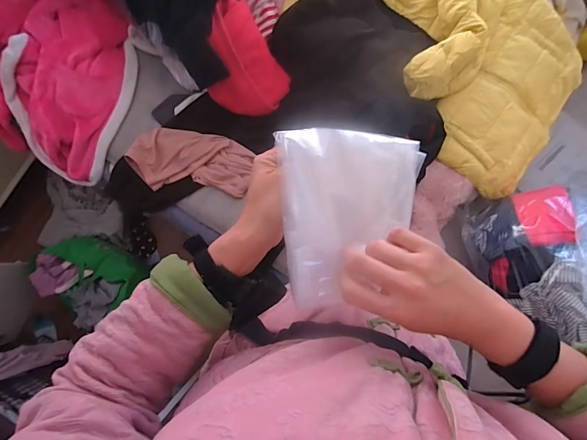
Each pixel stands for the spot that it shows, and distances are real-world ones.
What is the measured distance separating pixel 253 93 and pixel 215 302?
64.9cm

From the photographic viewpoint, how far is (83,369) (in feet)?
1.08

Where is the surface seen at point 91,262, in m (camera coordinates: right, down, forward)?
(-0.714, 0.154, 1.244)

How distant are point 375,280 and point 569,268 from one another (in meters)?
0.59

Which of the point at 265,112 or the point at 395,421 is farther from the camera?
the point at 265,112

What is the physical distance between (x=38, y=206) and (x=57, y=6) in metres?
0.87

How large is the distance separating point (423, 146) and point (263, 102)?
0.40 metres

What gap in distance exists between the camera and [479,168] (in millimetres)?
798

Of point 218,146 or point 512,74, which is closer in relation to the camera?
point 512,74

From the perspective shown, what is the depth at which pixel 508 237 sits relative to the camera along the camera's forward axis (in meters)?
0.77

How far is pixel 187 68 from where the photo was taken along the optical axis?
0.84m

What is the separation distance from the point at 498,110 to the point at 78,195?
4.828 ft

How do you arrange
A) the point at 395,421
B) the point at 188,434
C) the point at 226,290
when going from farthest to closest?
the point at 226,290 > the point at 395,421 > the point at 188,434

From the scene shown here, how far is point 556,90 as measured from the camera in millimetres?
840

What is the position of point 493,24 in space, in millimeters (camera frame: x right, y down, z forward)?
(427, -414, 793)

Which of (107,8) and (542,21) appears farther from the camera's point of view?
(107,8)

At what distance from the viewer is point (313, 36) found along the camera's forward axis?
2.754ft

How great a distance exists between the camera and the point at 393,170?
0.36m

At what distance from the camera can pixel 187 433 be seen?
0.22 m

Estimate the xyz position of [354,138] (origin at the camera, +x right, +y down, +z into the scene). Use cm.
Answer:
(6.2, -8.2, 37.1)

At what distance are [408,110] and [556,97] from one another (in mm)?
360

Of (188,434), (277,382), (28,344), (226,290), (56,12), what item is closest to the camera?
(188,434)

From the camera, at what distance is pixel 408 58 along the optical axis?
80.4 cm
